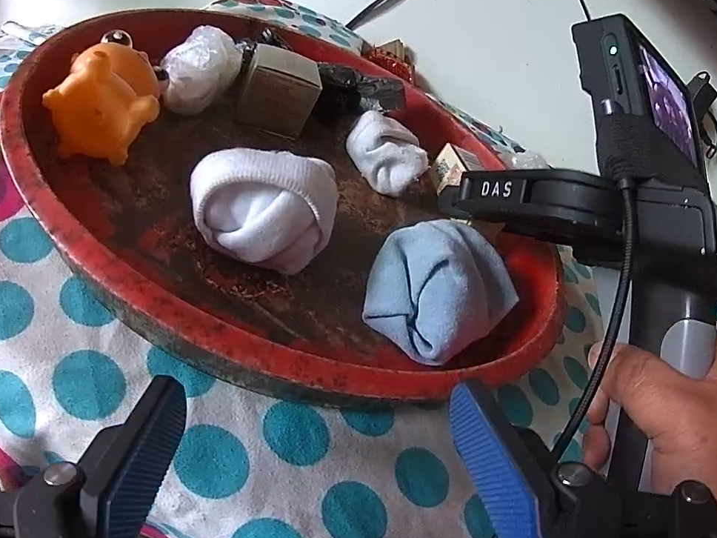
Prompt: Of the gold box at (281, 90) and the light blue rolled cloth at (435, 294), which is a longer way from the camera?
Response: The gold box

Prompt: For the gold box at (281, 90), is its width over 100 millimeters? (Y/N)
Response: N

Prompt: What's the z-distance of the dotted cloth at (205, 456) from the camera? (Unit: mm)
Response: Approx. 130 millimeters

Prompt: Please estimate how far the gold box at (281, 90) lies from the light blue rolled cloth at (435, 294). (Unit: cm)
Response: Approx. 15.9 centimeters

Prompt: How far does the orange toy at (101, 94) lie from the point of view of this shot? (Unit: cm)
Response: Approx. 17.1 centimeters

